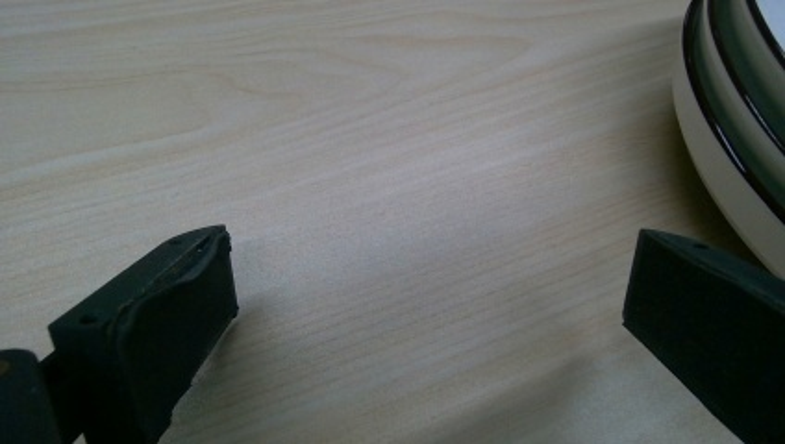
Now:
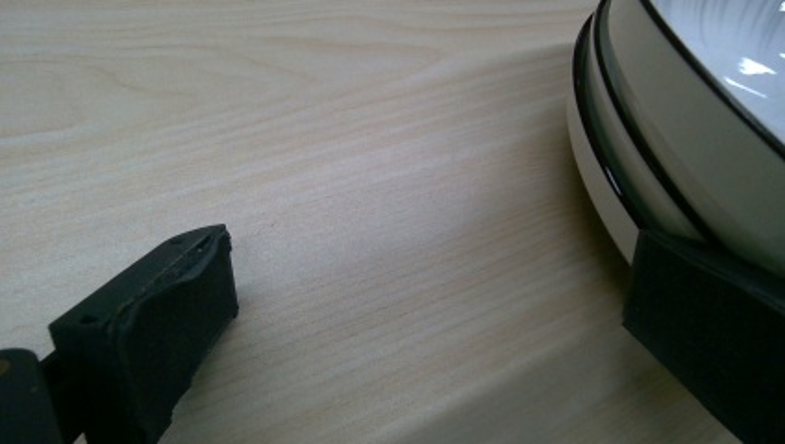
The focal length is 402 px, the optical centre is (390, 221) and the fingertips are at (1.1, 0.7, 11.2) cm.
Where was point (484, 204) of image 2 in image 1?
[583, 192]
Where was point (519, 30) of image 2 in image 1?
[607, 14]
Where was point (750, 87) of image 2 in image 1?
out of view
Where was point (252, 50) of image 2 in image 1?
[349, 50]
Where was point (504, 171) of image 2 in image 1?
[602, 157]
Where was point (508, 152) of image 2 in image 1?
[604, 139]
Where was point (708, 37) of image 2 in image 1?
out of view
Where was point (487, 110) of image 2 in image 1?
[581, 97]
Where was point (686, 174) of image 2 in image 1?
out of view
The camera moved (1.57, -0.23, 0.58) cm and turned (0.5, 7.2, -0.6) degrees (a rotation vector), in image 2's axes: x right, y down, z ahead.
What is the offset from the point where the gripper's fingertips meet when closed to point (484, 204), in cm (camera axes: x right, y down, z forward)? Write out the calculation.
Match in image 1: (583, 192)
Lens distortion: small
Corrected for the turn = (583, 192) rotated by (-0.5, -7.2, 0.6) degrees = (524, 199)
Disparity in x = 524 - 484 = 40 px
Pixels from centre = 524 - 390 = 134 px
Depth = (focal length * move right - pixels from centre * move ahead) / disparity = (402 * 1.57 - 134 * 0.58) / 40 = (631.14 - 77.72) / 40 = 553.42 / 40 = 13.8 cm
Right of the camera = (x - centre x) * depth / focal length = (484 - 390) * 13.8 / 402 = 3.2 cm
Down from the camera = (y - centre y) * depth / focal length = (204 - 221) * 13.8 / 402 = -0.6 cm
From the fingertips = (right, down, depth) - fingertips = (3.2, -0.6, 13.8) - (1.1, 0.7, 11.2) = (2.1, -1.3, 2.6) cm
Is that point where the fingertips would close? no
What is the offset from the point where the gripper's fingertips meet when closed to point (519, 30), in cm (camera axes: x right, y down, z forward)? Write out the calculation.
Match in image 1: (607, 14)
Lens distortion: small
Corrected for the turn = (607, 14) rotated by (-0.5, -7.2, 0.6) degrees = (547, 32)
Disparity in x = 547 - 519 = 28 px
Pixels from centre = 547 - 390 = 157 px
Depth = (focal length * move right - pixels from centre * move ahead) / disparity = (402 * 1.57 - 157 * 0.58) / 28 = (631.14 - 91.06) / 28 = 540.08 / 28 = 19.3 cm
Right of the camera = (x - centre x) * depth / focal length = (519 - 390) * 19.3 / 402 = 6.2 cm
Down from the camera = (y - centre y) * depth / focal length = (30 - 221) * 19.3 / 402 = -9.2 cm
From the fingertips = (right, down, depth) - fingertips = (6.2, -9.2, 19.3) - (1.1, 0.7, 11.2) = (5.1, -9.9, 8.1) cm
Is that point where the fingertips would close? no
